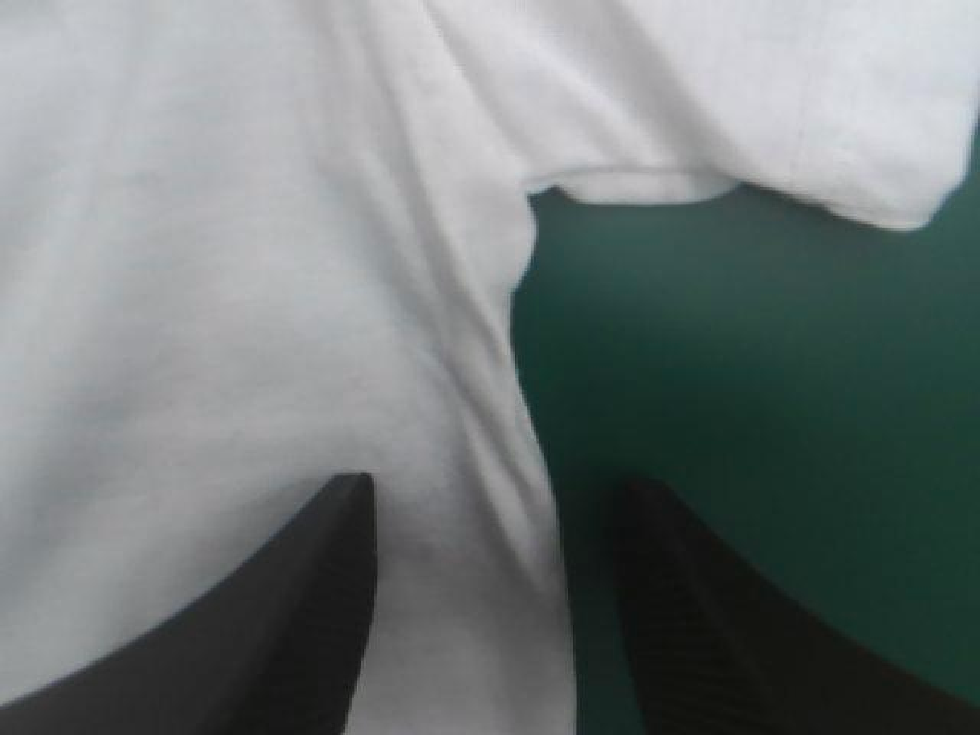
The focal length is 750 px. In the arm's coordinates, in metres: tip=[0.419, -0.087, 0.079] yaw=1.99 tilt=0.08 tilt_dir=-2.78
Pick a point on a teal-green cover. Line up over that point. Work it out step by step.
Teal-green cover: at (767, 336)
Going straight down, the gripper lands at: (495, 507)
Error right in the image ≈ 0.044 m
Error up in the image ≈ 0.031 m
Image right, in the arm's axes = (cos(yaw), sin(yaw)) = (cos(1.99), sin(1.99)) = (-0.407, 0.913)
Image up, in the arm's axes = (-sin(yaw), cos(yaw)) = (-0.913, -0.407)
Move = error right * image right + error up * image up = 0.044 * (-0.407, 0.913) + 0.031 * (-0.913, -0.407) = (-0.046, 0.028) m
Target = tip + move = (0.419, -0.087) + (-0.046, 0.028) = (0.373, -0.059) m
Distance to move = sqrt((-0.046)^2 + 0.028^2) = 0.054 m
Already lined up (within 0.02 m)? 0.054 >= 0.02, so no
